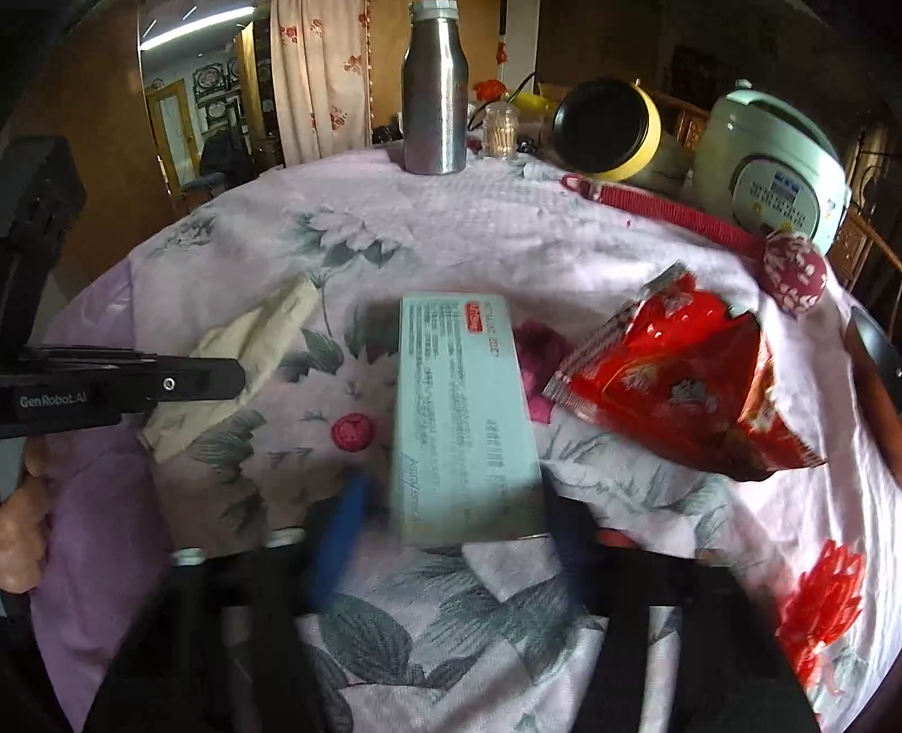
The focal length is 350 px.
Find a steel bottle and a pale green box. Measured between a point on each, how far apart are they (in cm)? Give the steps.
Steel bottle: at (434, 91), depth ≈ 25.8 cm
Pale green box: at (463, 418), depth ≈ 11.5 cm
Gap in the image plane ≈ 31.0 cm
Depth gap = 25.8 - 11.5 = 14.3 cm
Total distance = sqrt(gap in the image plane^2 + depth gap^2) = sqrt(31.0^2 + 14.3^2) = 34.1 cm
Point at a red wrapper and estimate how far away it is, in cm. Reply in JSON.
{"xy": [677, 378], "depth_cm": 12.1}
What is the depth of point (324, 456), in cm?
12.8
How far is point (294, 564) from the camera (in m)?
0.067
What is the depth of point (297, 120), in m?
1.194
